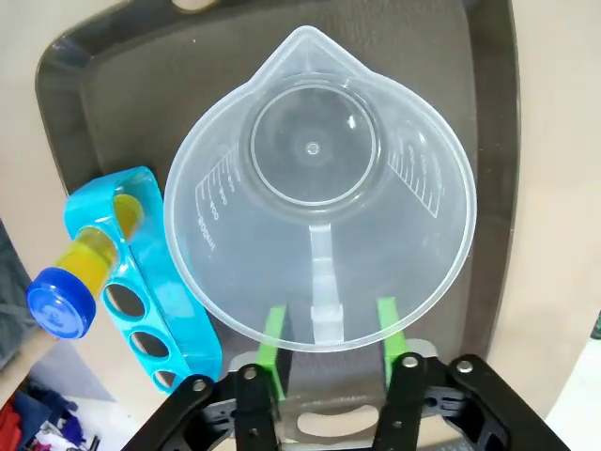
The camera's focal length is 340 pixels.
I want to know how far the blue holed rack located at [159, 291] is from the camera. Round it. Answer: About 20 centimeters.
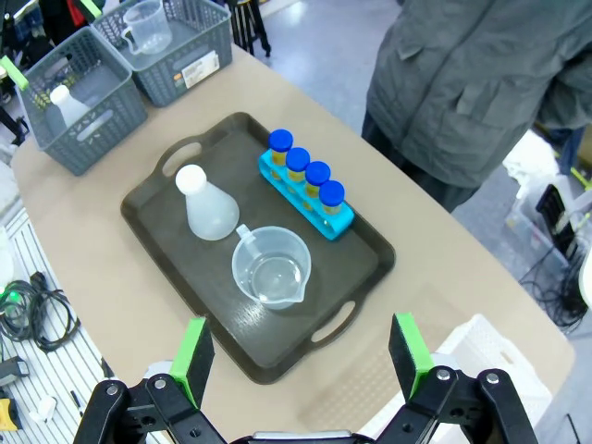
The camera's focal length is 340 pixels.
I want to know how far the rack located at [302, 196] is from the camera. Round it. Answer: About 49 centimeters.
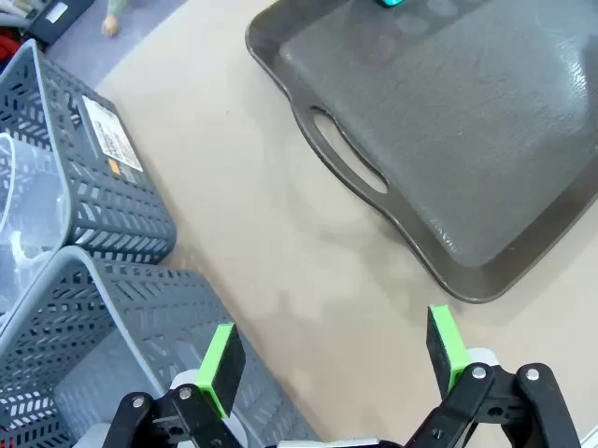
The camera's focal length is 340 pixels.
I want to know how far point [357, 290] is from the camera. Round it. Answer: About 24 centimeters.
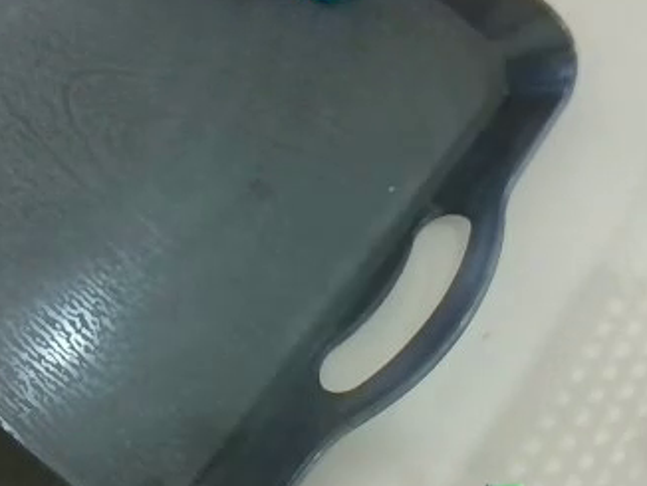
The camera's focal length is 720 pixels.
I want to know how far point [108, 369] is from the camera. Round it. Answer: About 25 centimeters.
